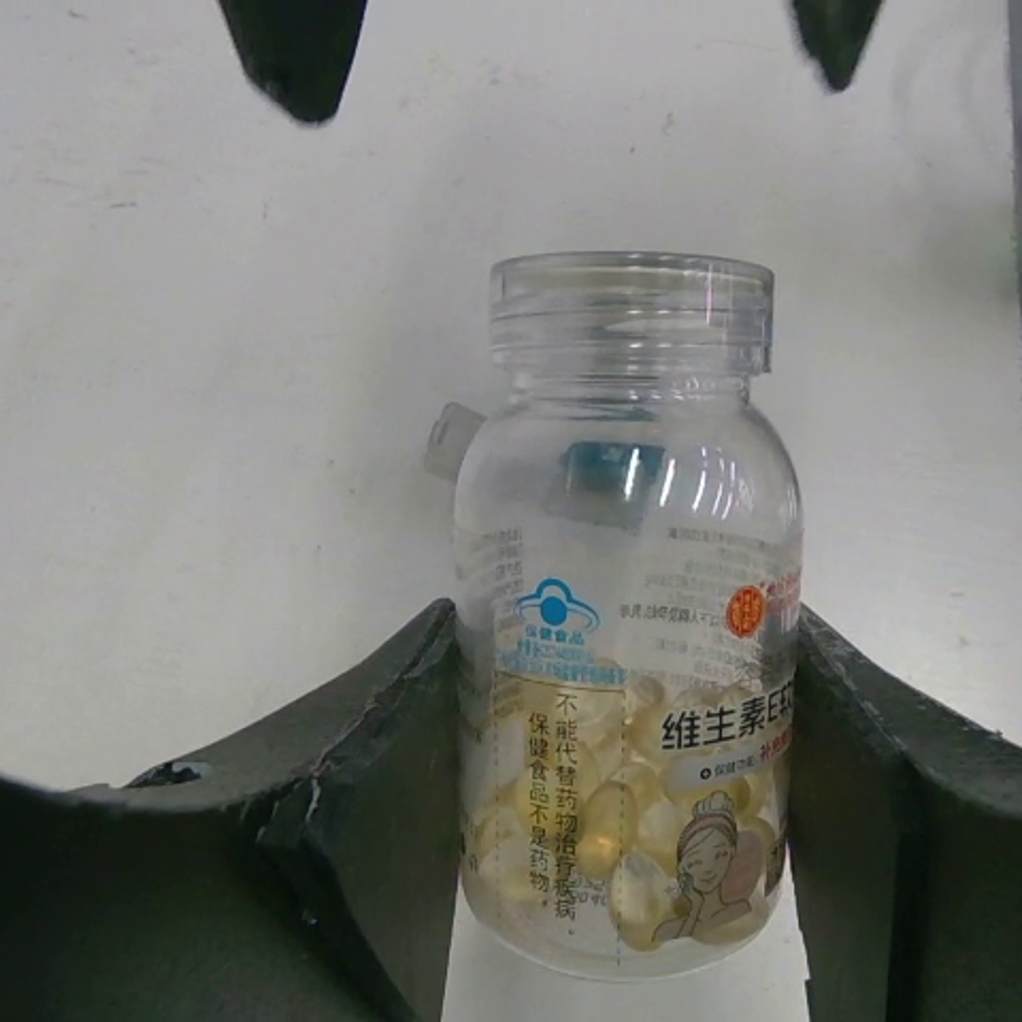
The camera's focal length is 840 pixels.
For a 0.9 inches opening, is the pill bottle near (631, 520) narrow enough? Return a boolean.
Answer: False
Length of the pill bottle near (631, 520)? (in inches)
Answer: 3.7 inches.
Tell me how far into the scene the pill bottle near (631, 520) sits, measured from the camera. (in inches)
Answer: 4.0 inches.
